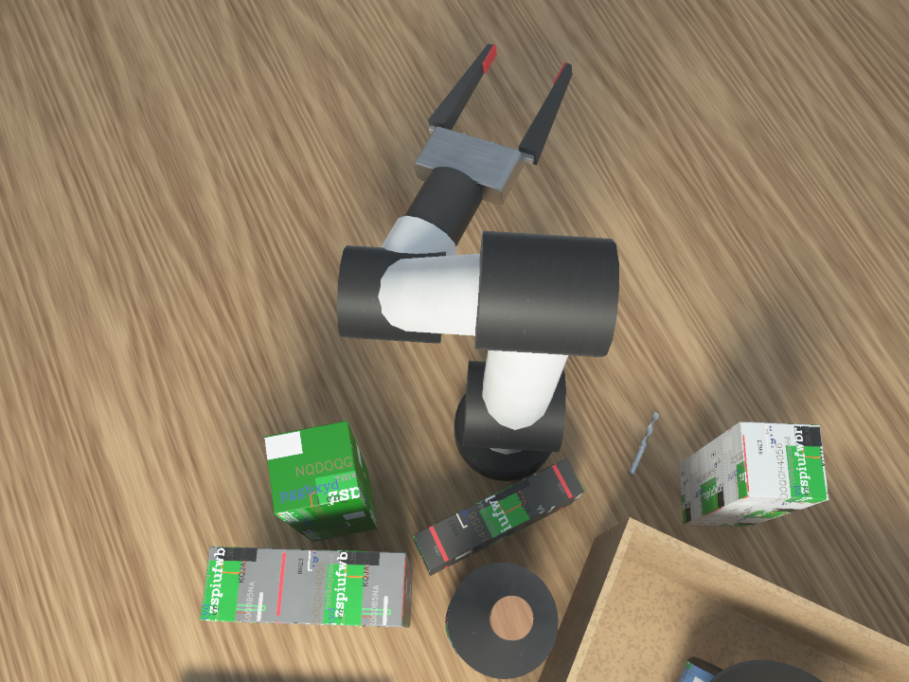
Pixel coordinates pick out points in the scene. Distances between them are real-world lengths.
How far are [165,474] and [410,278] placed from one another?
1.346 ft

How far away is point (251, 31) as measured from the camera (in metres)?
1.117

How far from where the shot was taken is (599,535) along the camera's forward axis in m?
0.863

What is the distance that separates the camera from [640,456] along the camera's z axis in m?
0.917

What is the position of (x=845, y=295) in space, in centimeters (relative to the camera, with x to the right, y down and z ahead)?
(48.7, -5.7, 99.9)

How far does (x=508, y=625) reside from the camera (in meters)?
0.565

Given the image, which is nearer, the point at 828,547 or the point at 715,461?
the point at 715,461

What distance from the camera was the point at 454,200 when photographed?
0.788 m

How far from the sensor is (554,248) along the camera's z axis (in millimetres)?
575

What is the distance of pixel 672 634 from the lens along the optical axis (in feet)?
2.809

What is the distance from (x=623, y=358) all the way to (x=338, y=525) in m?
0.393

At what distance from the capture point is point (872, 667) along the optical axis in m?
0.809

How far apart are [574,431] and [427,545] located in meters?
0.234

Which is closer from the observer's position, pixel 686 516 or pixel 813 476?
pixel 813 476

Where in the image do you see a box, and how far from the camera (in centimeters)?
(320, 481), 68.4 centimeters

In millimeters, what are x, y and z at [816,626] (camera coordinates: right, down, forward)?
(341, 269, 756)

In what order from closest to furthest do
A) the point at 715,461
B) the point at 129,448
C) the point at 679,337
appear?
1. the point at 715,461
2. the point at 129,448
3. the point at 679,337

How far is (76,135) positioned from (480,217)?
0.543 m
